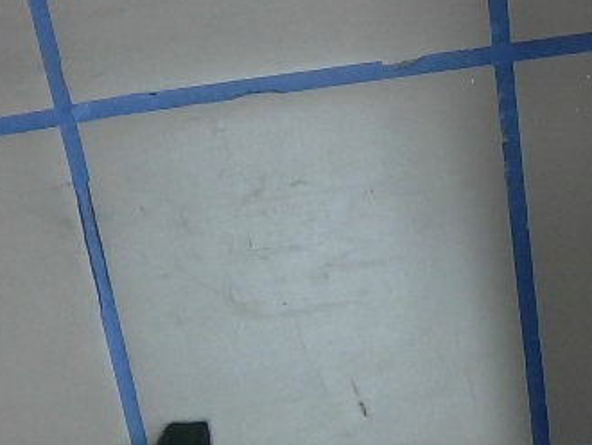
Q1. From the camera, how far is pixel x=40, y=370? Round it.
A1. Around 20 inches

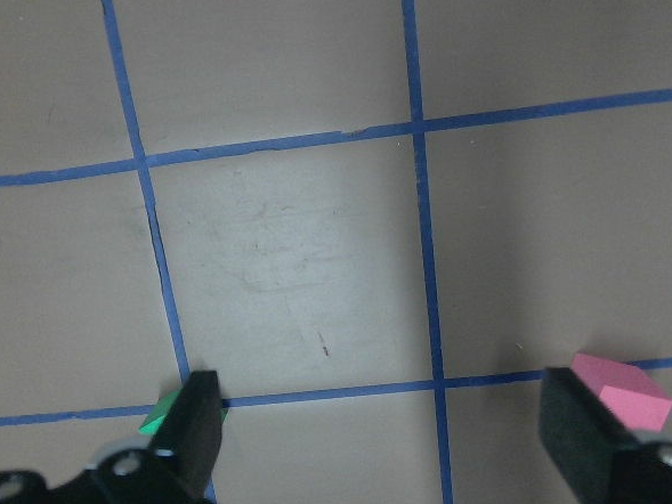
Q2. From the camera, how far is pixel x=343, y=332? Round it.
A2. Around 19 inches

